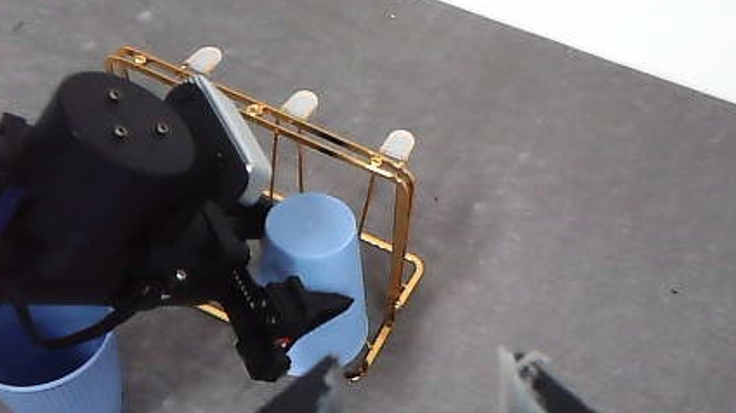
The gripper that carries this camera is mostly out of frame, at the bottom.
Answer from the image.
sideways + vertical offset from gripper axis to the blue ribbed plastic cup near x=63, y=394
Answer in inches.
8.5 to the left and 7.3 down
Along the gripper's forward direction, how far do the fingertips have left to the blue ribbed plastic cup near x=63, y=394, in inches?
11.2
